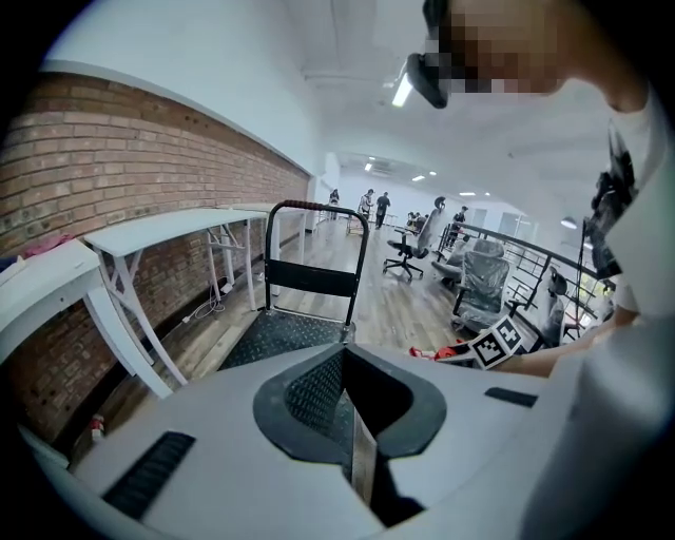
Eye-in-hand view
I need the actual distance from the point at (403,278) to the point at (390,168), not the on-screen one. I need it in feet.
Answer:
About 12.2 ft.
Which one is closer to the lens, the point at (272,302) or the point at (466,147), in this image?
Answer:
the point at (272,302)
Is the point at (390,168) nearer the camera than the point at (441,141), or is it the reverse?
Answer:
Looks like the point at (441,141).
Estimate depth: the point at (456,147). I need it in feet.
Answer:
I'd say 8.9 ft.
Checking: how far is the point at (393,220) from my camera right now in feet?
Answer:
I'd say 15.5 ft.
